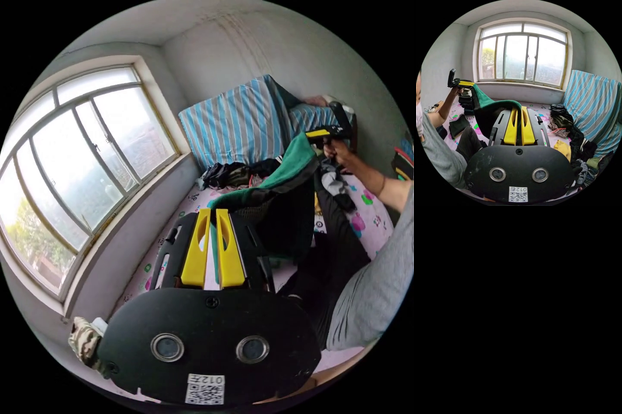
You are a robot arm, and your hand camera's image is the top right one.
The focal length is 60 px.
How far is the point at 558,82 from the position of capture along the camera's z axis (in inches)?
50.40

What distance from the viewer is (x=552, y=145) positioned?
0.54 metres

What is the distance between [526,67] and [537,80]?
0.41m

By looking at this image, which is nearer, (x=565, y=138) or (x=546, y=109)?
(x=565, y=138)

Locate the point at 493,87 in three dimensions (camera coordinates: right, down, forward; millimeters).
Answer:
(-572, -410, 1262)

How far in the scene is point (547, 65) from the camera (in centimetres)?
110.6

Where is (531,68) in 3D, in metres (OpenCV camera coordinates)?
(0.293, -0.832, 1.182)

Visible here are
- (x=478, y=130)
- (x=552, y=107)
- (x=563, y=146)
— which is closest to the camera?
(x=563, y=146)

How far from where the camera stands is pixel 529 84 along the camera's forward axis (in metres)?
1.24

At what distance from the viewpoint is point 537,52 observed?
0.97 meters

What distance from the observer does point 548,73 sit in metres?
1.20

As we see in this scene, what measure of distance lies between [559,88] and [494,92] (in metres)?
1.61

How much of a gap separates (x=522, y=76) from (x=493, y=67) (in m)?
0.76

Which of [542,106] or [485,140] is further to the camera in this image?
[542,106]

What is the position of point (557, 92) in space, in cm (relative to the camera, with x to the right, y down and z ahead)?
(87.7, -29.4, 119.2)

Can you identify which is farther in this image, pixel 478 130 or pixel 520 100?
pixel 520 100

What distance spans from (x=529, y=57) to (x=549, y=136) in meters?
1.50

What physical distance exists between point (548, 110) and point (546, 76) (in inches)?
31.50

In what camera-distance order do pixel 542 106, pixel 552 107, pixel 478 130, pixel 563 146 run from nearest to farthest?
pixel 563 146
pixel 478 130
pixel 552 107
pixel 542 106

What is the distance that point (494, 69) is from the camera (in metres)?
1.23

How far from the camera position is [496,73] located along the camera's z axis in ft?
4.25

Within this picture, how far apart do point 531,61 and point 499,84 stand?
0.87m

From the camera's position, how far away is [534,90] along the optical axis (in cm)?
123.4
